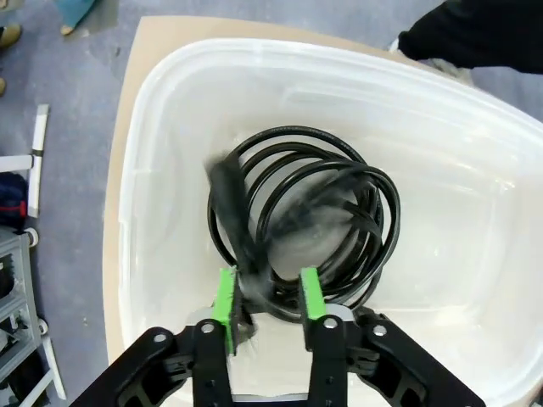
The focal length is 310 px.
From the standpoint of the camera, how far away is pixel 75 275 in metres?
1.16

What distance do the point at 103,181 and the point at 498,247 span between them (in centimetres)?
124.1

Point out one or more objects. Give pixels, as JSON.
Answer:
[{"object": "binned coil", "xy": [305, 220]}]

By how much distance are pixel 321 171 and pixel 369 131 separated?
1.91 inches

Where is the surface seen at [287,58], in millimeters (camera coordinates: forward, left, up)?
(127, -7, 68)

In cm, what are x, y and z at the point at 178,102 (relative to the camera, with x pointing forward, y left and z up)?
(14.6, 4.7, 5.5)

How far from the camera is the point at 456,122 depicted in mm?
159

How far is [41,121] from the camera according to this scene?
1.02 m

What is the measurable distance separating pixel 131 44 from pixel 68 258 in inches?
37.22

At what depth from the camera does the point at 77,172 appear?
1.09m

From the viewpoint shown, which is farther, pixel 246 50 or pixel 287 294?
pixel 287 294

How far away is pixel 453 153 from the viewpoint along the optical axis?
221 millimetres

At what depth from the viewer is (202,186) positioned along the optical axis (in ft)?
0.71

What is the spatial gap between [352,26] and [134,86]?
1.07m

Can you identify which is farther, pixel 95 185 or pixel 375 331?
pixel 95 185

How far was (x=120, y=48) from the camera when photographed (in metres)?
1.01

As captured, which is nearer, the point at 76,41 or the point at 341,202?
the point at 341,202

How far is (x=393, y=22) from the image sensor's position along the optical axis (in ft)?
3.30
